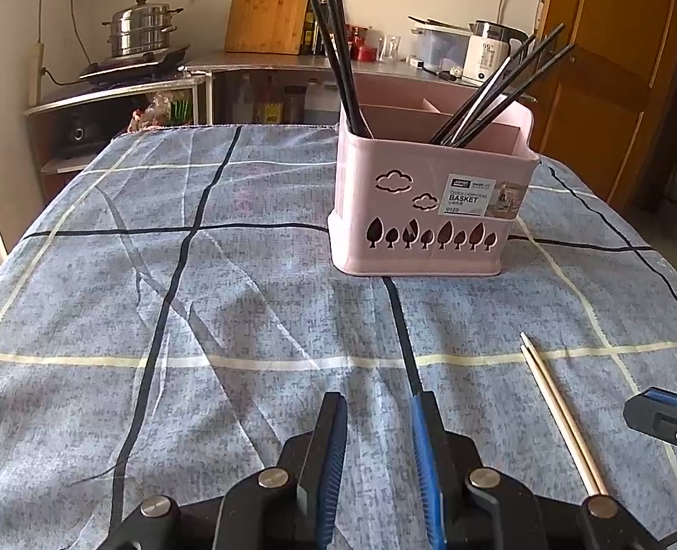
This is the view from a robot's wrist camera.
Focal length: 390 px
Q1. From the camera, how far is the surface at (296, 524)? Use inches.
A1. 2.7 in.

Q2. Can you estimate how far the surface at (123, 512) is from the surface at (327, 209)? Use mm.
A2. 310 mm.

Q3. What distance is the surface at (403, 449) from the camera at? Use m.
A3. 0.187 m.

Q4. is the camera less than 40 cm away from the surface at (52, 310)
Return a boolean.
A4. True

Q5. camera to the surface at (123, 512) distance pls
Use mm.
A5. 143 mm.

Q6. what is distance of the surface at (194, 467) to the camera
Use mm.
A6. 169 mm.

